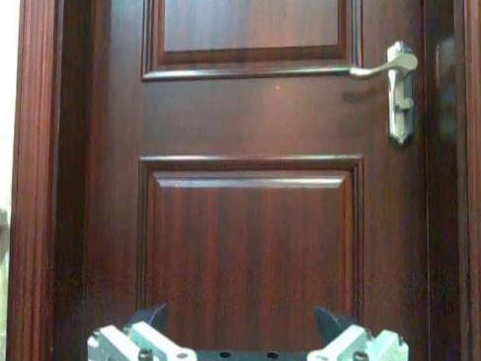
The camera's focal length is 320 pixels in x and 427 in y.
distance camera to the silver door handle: 23 in
